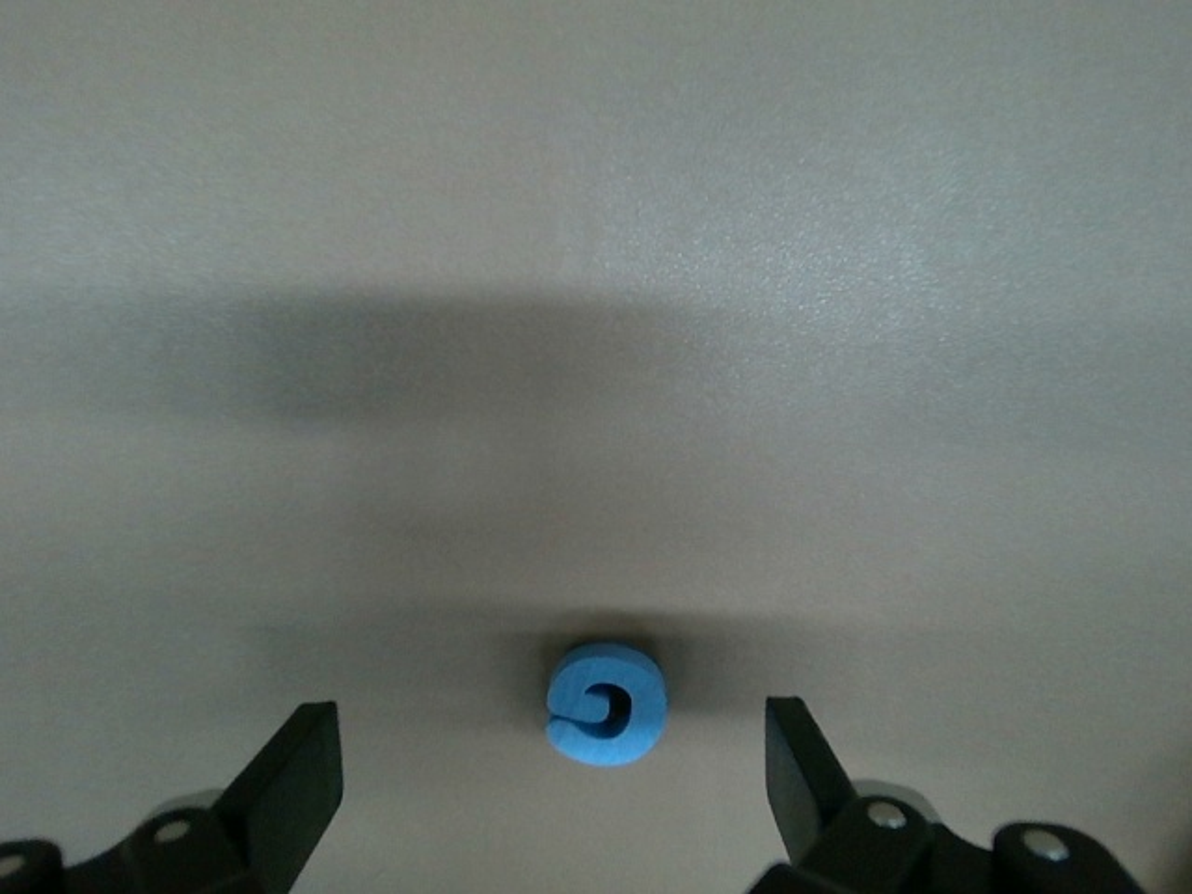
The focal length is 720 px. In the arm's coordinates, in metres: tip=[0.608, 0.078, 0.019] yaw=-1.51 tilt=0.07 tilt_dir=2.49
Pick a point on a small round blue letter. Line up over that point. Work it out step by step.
Small round blue letter: at (609, 703)
Spot straight below the gripper: (557, 686)
Offset right in the picture: about 0.013 m
Offset up in the picture: about -0.006 m
Picture right, in the arm's axes = (cos(yaw), sin(yaw)) = (cos(-1.51), sin(-1.51)) = (0.061, -0.998)
Picture up, in the arm's axes = (-sin(yaw), cos(yaw)) = (0.998, 0.061)
Move = offset right * picture right + offset up * picture up = 0.013 * (0.061, -0.998) + (-0.006) * (0.998, 0.061) = (-0.005, -0.013) m
Target = tip + move = (0.608, 0.078) + (-0.005, -0.013) = (0.603, 0.065) m
Length of the move = sqrt((-0.005)^2 + (-0.013)^2) = 0.014 m
Lined up already (within 0.02 m)? 0.014 < 0.02, so yes
